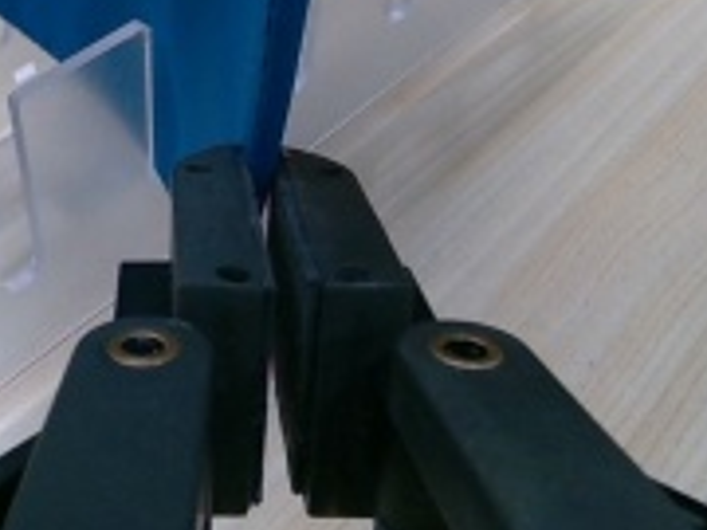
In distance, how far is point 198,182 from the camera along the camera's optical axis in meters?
0.105

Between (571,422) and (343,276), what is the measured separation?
0.025 meters

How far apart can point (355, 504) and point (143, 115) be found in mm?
97

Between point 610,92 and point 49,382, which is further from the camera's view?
point 610,92

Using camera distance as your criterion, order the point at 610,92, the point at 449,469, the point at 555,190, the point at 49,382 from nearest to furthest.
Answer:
1. the point at 449,469
2. the point at 49,382
3. the point at 555,190
4. the point at 610,92

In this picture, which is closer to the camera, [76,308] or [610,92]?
[76,308]

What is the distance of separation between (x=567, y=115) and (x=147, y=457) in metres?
0.200

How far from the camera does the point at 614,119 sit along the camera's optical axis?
241mm

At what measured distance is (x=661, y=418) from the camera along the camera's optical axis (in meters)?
0.185

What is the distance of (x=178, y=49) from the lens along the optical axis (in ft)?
0.470

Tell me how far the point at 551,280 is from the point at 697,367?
1.32 inches

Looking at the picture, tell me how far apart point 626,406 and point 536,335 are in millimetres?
22

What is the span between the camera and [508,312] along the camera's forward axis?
198 mm

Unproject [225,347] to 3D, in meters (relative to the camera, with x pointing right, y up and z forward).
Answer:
(-0.013, -0.008, 0.082)

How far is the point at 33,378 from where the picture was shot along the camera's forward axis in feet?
0.573

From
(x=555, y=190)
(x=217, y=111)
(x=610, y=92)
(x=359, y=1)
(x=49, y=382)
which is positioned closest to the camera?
(x=217, y=111)

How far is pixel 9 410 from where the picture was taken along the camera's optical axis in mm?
169

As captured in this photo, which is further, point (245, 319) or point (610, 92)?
point (610, 92)

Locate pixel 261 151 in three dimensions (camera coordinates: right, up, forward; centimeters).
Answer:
(-1.3, 1.5, 11.4)

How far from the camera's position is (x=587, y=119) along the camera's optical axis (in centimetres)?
24.0

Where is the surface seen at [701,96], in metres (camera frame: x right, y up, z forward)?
(0.093, 0.046, 0.250)

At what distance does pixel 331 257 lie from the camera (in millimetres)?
88

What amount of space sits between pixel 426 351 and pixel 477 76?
18.1 centimetres
